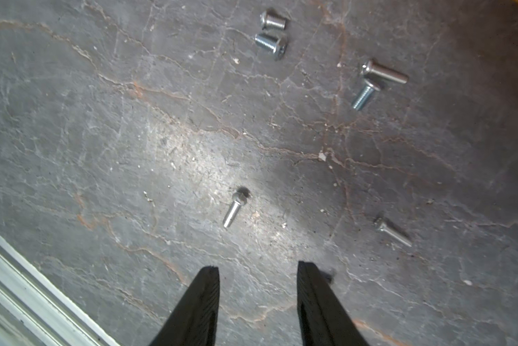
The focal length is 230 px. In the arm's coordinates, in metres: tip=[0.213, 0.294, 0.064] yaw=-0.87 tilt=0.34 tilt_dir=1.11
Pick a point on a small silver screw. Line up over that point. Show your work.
Small silver screw: pixel (238, 196)
Going straight down, the gripper lands at: (271, 222)
Gap right in the image ≈ -0.020 m
Gap up in the image ≈ 0.018 m
Image right, in the arm's axes = (cos(yaw), sin(yaw)) = (cos(-0.87), sin(-0.87)) = (0.645, -0.764)
Image up, in the arm's axes = (-sin(yaw), cos(yaw)) = (0.764, 0.645)
Move = gap right × image right + gap up × image up = -0.020 × (0.645, -0.764) + 0.018 × (0.764, 0.645) = (0.001, 0.027) m
New position = tip + move = (0.213, 0.294) + (0.001, 0.027) = (0.214, 0.321) m
Distance to move = √(0.001² + 0.027²) = 0.027 m
Lined up before moving (within 0.02 m)? 0.027 ≥ 0.02, so no
